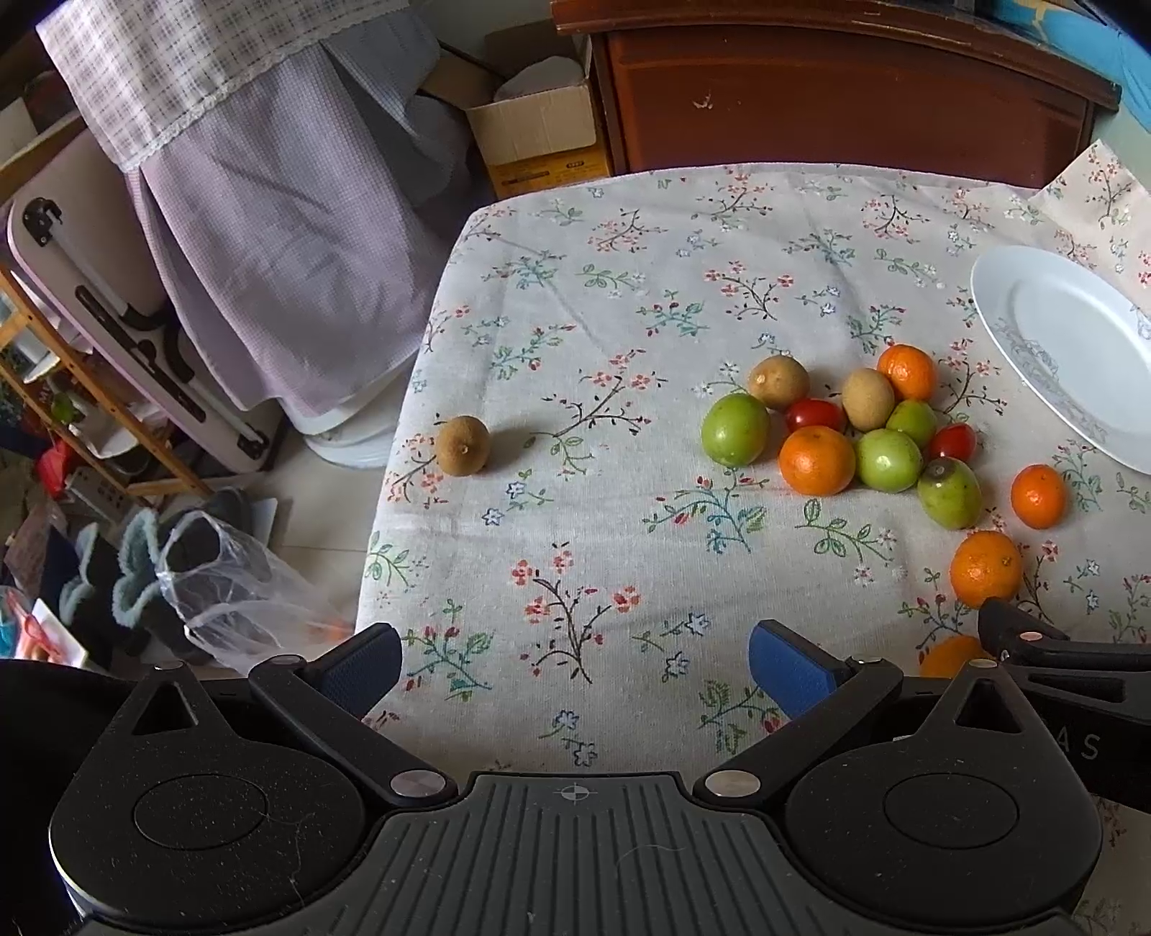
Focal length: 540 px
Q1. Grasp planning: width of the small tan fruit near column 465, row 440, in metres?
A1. 0.026 metres

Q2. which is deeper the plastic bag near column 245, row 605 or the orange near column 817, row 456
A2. the plastic bag

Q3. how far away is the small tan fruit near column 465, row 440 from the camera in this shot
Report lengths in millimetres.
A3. 246 millimetres

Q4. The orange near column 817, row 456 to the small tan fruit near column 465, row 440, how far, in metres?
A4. 0.157 metres

